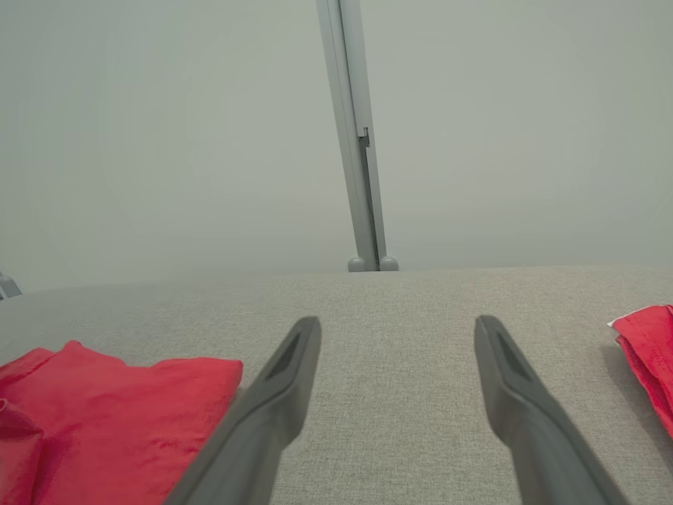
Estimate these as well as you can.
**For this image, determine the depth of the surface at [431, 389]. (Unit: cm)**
The estimated depth of the surface at [431, 389] from the camera is 28.3 cm.

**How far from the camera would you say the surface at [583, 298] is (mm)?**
In camera coordinates, the surface at [583, 298] has a depth of 367 mm.

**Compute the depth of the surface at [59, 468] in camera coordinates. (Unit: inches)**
The estimated depth of the surface at [59, 468] from the camera is 9.6 in.

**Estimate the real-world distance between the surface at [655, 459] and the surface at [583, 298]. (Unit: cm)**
The actual distance between the surface at [655, 459] and the surface at [583, 298] is close to 19.7 cm.

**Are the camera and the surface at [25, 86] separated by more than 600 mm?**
yes

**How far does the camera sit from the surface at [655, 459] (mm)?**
The estimated depth of the surface at [655, 459] from the camera is 198 mm.

